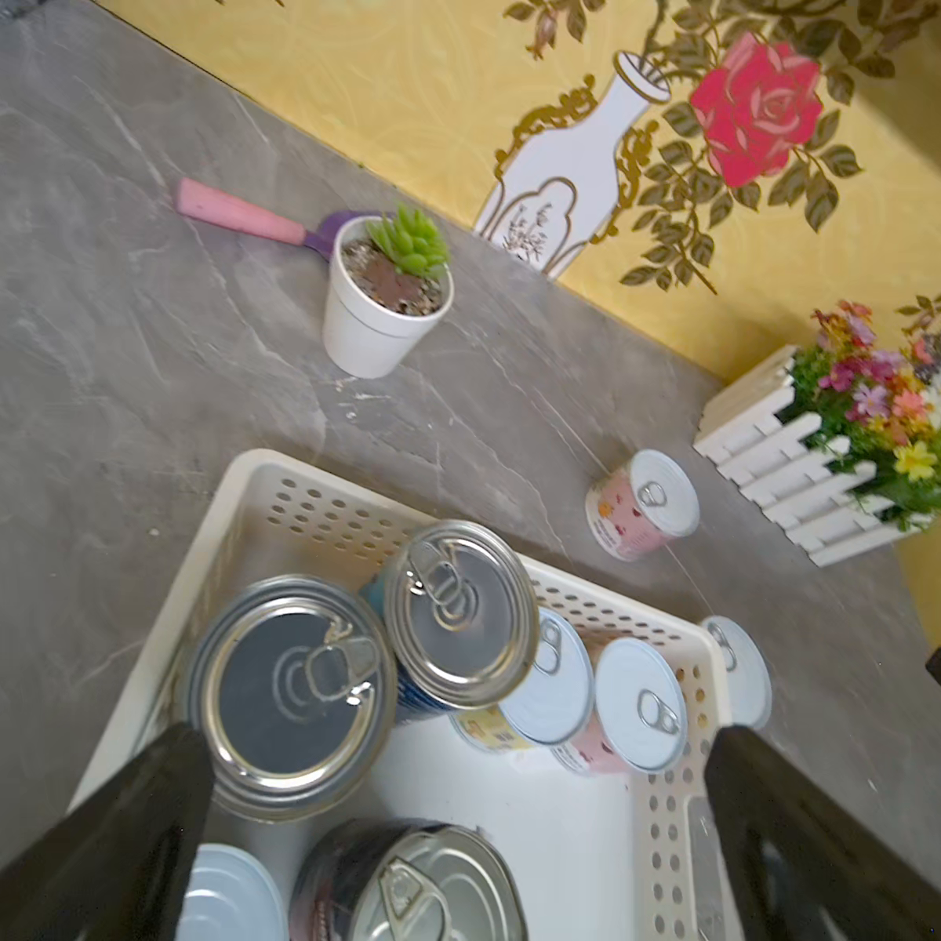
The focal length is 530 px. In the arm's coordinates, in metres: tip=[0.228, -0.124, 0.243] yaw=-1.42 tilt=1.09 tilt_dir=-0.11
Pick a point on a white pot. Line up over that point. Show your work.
White pot: at (370, 335)
Spot straight below the gripper: (293, 780)
Error right in the picture: about 0.026 m
Error up in the picture: about 0.266 m
Picture right, in the arm's axes = (cos(yaw), sin(yaw)) = (cos(-1.42), sin(-1.42)) = (0.150, -0.989)
Picture up, in the arm's axes = (-sin(yaw), cos(yaw)) = (0.989, 0.150)
Move = error right * picture right + error up * picture up = 0.026 * (0.150, -0.989) + 0.266 * (0.989, 0.150) = (0.267, 0.014) m
Goal = tip + move = (0.228, -0.124) + (0.267, 0.014) = (0.495, -0.110) m
Length of the move = sqrt(0.267^2 + 0.014^2) = 0.267 m
Lined up already (within 0.02 m)? 0.267 >= 0.02, so no
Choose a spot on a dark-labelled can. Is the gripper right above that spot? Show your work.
Dark-labelled can: at (454, 593)
Spot straight below the gripper: (293, 780)
Error right in the picture: about 0.067 m
Error up in the picture: about 0.077 m
Picture right, in the arm's axes = (cos(yaw), sin(yaw)) = (cos(-1.42), sin(-1.42)) = (0.150, -0.989)
Picture up, in the arm's axes = (-sin(yaw), cos(yaw)) = (0.989, 0.150)
Move = error right * picture right + error up * picture up = 0.067 * (0.150, -0.989) + 0.077 * (0.989, 0.150) = (0.086, -0.055) m
Goal = tip + move = (0.228, -0.124) + (0.086, -0.055) = (0.314, -0.179) m
Length of the move = sqrt(0.086^2 + (-0.055)^2) = 0.102 m
Lined up (within 0.02 m)? 0.102 >= 0.02, so no
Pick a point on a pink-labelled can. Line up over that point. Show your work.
Pink-labelled can: at (642, 501)
Spot straight below the gripper: (293, 780)
Error right in the picture: about 0.267 m
Error up in the picture: about 0.192 m
Picture right, in the arm's axes = (cos(yaw), sin(yaw)) = (cos(-1.42), sin(-1.42)) = (0.150, -0.989)
Picture up, in the arm's axes = (-sin(yaw), cos(yaw)) = (0.989, 0.150)
Move = error right * picture right + error up * picture up = 0.267 * (0.150, -0.989) + 0.192 * (0.989, 0.150) = (0.230, -0.235) m
Goal = tip + move = (0.228, -0.124) + (0.230, -0.235) = (0.458, -0.359) m
Length of the move = sqrt(0.230^2 + (-0.235)^2) = 0.329 m
Lined up already (within 0.02 m)? 0.329 >= 0.02, so no
